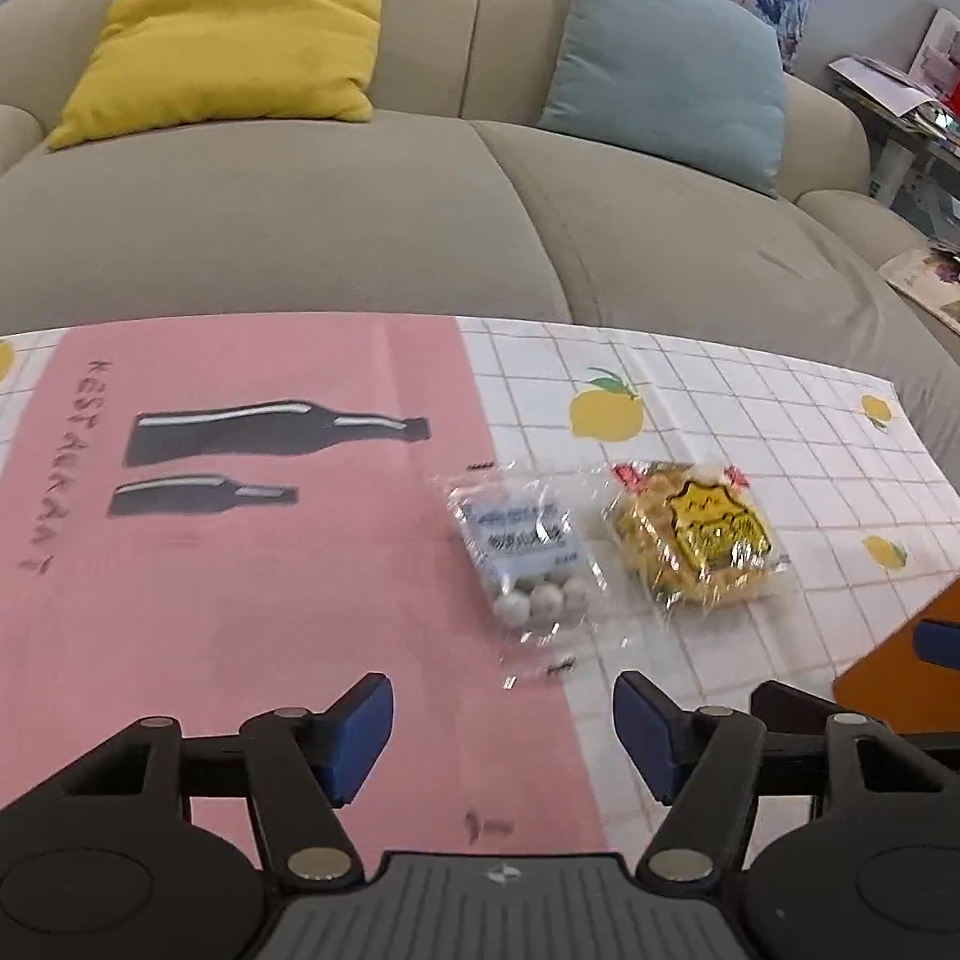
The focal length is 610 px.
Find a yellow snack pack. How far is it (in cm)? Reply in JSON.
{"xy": [688, 526], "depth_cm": 31.3}
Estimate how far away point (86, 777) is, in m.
0.070
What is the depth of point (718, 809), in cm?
7.0
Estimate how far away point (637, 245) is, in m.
0.602
